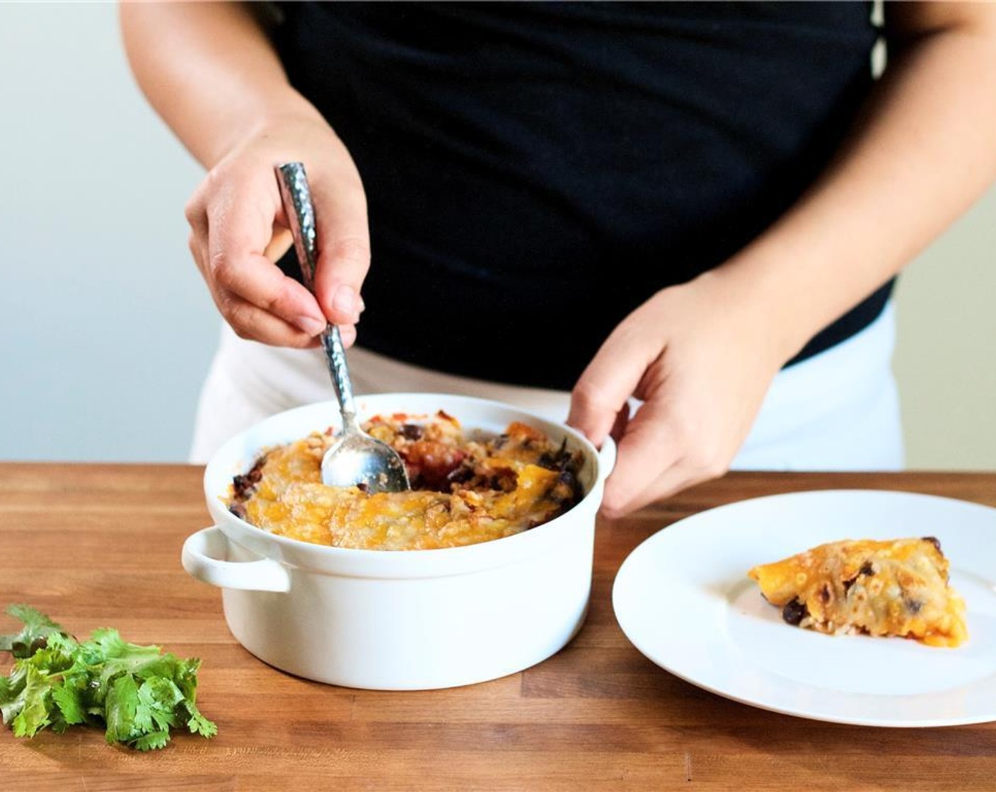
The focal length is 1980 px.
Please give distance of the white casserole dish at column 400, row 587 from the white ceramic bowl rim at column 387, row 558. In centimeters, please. 2.4 cm
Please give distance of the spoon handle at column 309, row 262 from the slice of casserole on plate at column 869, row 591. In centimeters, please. 36.5 cm
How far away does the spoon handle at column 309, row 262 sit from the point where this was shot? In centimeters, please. 114.1 cm
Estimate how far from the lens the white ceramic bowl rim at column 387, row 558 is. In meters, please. 0.991 m
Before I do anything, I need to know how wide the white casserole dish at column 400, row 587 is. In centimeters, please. 21.0 cm
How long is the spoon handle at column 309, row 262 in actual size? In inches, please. 6.1 in
